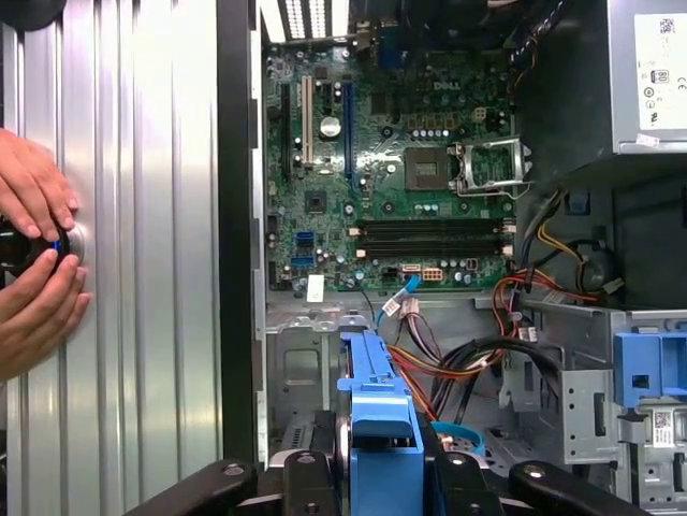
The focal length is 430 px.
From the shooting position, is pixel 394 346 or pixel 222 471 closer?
pixel 222 471

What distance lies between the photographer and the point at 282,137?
41.6 centimetres

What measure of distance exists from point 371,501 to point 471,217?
1.136 ft

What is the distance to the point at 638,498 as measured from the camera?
0.276 meters

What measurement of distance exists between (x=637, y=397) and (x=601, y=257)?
20.3 centimetres

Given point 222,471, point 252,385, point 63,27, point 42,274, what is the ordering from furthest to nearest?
point 63,27 > point 42,274 > point 252,385 > point 222,471

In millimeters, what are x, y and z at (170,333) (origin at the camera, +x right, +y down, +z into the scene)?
(-178, 72, 434)

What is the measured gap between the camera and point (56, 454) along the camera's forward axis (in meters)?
0.425

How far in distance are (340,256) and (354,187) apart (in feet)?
0.230

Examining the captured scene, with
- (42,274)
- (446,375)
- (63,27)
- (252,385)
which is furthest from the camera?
(63,27)

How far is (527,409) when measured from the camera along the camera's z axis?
0.376m

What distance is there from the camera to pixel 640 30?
11.15 inches

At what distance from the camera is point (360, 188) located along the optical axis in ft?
1.377

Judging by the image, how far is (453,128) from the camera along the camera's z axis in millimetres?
422

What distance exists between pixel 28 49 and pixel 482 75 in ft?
1.533

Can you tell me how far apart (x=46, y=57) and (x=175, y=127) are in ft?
0.497

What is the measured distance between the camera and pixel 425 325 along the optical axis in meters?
0.429

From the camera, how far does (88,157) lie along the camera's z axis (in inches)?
17.13

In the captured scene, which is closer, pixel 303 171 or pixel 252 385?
pixel 252 385

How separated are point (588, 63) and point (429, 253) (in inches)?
7.78

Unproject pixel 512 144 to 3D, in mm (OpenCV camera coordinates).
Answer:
(162, -114, 405)

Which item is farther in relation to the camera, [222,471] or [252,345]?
[252,345]

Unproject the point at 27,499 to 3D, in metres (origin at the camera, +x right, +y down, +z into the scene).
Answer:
(-0.318, 0.237, 0.423)
